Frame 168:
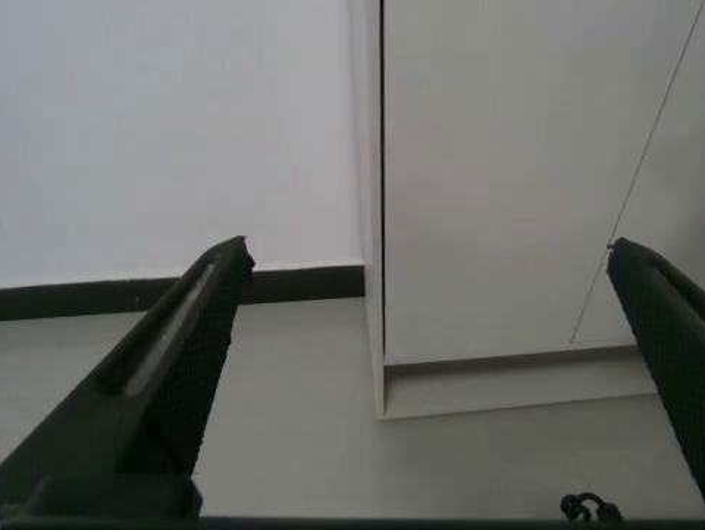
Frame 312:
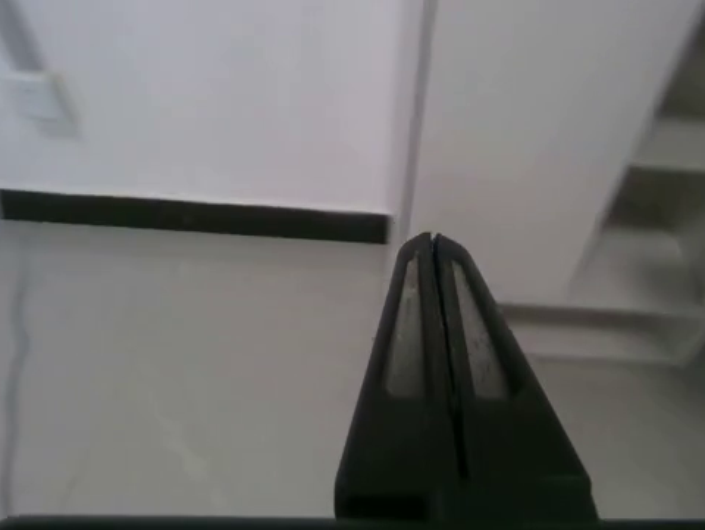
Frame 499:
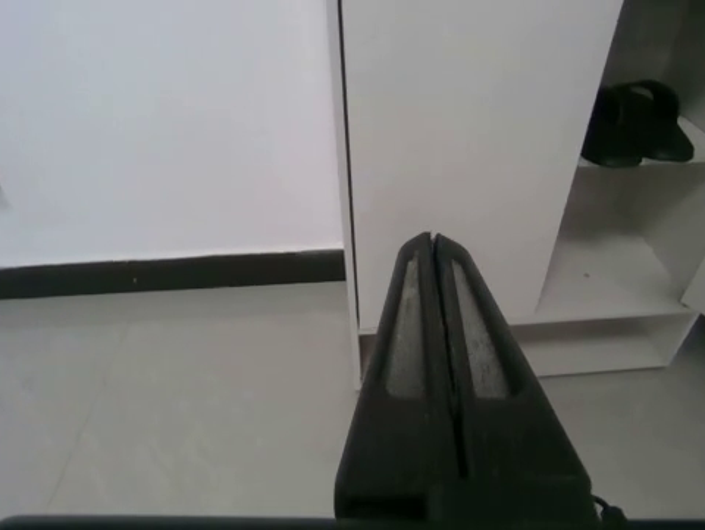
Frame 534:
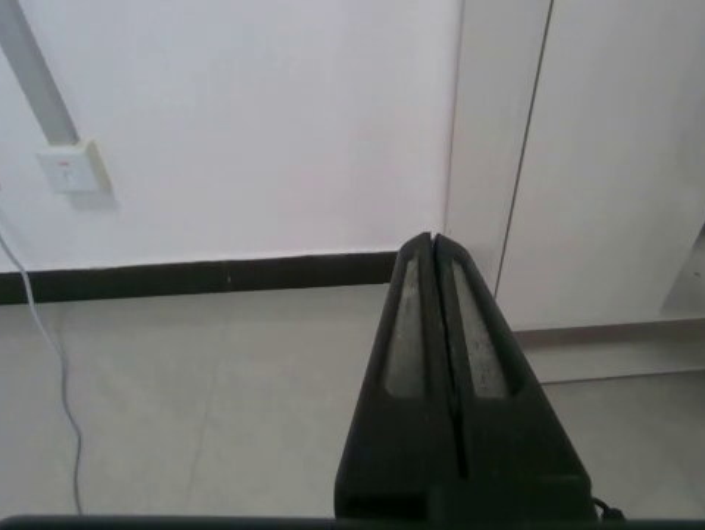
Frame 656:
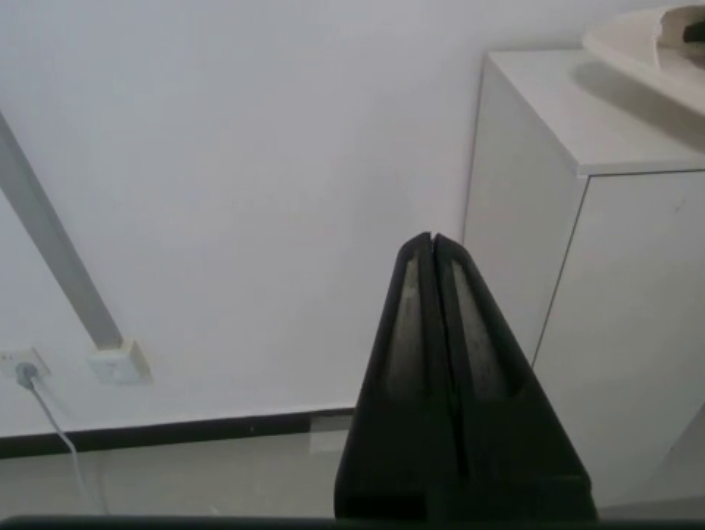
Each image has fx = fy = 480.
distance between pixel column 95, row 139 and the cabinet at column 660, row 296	605 millimetres
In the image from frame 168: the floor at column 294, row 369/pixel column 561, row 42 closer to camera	Pixel column 561, row 42
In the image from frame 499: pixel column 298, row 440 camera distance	649 millimetres
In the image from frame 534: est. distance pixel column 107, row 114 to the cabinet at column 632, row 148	640 millimetres
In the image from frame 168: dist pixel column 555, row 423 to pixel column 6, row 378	794 millimetres
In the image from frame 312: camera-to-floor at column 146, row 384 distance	710 millimetres
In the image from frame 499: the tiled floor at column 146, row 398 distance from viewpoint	709 millimetres
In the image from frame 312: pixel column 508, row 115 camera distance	457 millimetres
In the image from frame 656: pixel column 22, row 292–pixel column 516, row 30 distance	722 millimetres
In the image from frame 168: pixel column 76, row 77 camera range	586 millimetres
